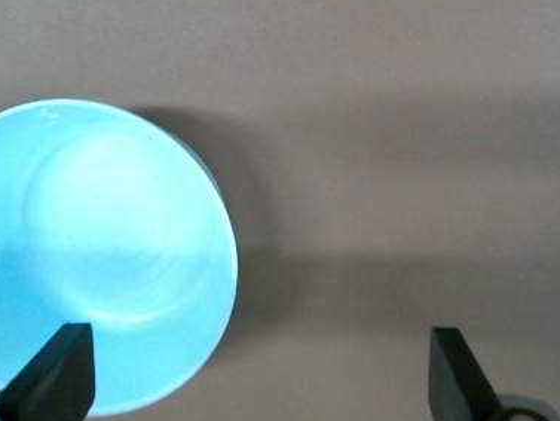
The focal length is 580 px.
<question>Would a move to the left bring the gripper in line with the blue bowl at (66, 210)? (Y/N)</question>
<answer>Y</answer>
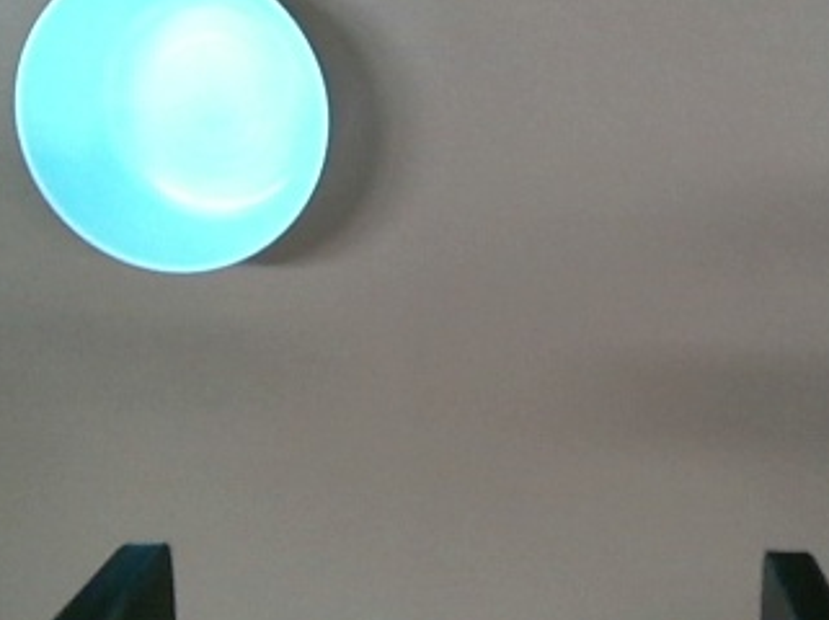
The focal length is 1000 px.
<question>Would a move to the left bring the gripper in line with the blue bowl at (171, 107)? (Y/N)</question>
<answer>Y</answer>
